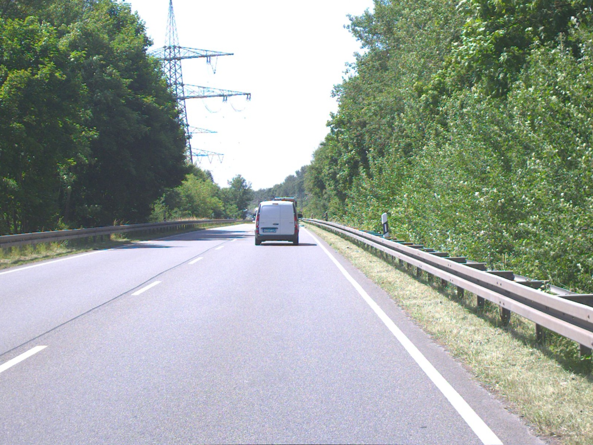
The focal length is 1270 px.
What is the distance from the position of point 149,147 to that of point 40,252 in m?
36.3

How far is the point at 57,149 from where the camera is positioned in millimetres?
51622

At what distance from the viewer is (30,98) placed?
1816 inches

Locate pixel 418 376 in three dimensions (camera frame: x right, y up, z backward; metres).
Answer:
(1.09, -1.36, -11.28)

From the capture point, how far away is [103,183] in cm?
6740

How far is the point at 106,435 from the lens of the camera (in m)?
8.38

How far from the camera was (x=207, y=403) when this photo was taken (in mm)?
9711

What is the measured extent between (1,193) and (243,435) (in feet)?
118

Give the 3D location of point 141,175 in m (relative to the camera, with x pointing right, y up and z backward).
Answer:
(-9.39, 2.82, -77.01)

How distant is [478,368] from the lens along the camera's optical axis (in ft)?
38.5

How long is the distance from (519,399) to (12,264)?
2280 cm

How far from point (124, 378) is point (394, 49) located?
61282mm

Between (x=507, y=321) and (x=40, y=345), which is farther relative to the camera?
(x=507, y=321)

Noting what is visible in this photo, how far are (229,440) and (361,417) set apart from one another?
137 centimetres

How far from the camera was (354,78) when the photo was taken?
76.7 meters

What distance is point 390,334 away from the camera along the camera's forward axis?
585 inches

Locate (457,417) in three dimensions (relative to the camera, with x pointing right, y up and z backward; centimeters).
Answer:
(115, -138, -907)

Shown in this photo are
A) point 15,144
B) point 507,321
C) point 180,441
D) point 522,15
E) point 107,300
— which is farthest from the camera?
point 15,144

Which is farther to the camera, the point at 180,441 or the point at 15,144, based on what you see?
the point at 15,144

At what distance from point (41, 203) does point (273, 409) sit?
41.8 metres

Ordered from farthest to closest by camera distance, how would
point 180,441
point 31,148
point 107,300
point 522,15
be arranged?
point 31,148
point 522,15
point 107,300
point 180,441

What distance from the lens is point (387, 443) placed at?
809cm

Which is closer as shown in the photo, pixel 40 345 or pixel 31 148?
pixel 40 345
